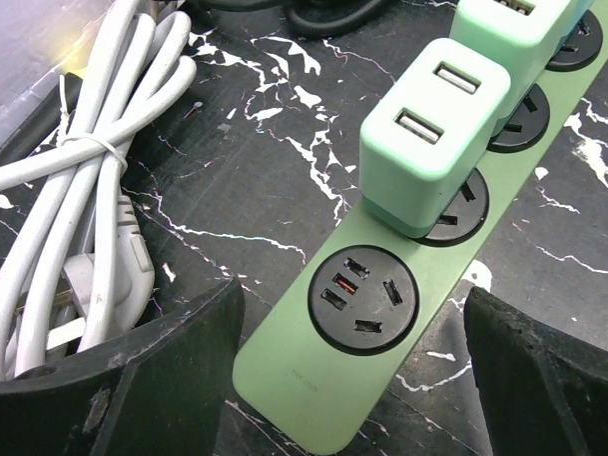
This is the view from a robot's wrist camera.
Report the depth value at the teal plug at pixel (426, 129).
108 millimetres
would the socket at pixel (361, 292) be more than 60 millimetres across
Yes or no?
No
